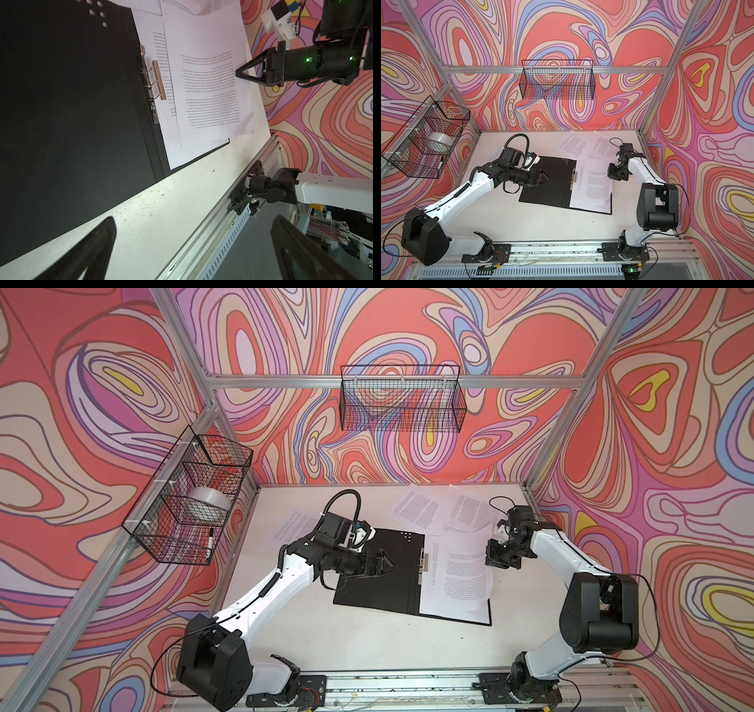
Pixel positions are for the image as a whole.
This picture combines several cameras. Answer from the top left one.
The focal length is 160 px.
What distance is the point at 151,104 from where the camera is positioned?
1.001 feet

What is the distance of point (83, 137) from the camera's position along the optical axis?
238mm

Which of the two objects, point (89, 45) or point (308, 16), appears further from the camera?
point (308, 16)

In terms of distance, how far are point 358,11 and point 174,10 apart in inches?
13.29

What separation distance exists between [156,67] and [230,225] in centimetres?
41.9

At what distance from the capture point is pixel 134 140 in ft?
0.931

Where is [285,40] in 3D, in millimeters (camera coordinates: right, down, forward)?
(188, -176, 286)

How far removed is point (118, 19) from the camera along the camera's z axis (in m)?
0.278

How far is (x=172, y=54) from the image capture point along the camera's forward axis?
0.347 m

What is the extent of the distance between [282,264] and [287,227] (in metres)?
0.019

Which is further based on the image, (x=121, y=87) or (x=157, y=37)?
(x=157, y=37)

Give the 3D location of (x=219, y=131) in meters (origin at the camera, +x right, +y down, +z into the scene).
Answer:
(0.094, -0.021, 0.434)

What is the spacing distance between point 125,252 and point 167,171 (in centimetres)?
14.2

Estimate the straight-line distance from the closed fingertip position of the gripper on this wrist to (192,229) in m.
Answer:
0.298

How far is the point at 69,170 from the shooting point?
0.226 meters

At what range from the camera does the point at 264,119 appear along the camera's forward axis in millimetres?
613

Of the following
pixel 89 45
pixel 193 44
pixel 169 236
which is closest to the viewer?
pixel 89 45

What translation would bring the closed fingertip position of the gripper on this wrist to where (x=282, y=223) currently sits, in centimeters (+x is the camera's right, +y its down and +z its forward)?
(4.7, -0.9, -1.4)

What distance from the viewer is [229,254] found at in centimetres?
43.2

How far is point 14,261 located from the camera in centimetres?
19.2

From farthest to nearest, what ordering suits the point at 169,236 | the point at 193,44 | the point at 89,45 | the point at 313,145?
the point at 313,145 → the point at 193,44 → the point at 169,236 → the point at 89,45

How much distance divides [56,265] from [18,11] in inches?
11.24

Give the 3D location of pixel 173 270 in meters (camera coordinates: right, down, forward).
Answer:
(-0.025, 0.247, 0.322)

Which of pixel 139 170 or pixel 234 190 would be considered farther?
pixel 234 190

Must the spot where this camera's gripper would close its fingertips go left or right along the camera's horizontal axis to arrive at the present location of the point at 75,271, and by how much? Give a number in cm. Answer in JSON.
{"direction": "left", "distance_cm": 5.1}

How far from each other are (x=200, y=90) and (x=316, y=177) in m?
0.342

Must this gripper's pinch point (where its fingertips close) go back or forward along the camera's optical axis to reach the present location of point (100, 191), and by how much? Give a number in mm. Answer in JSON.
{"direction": "forward", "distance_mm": 152}
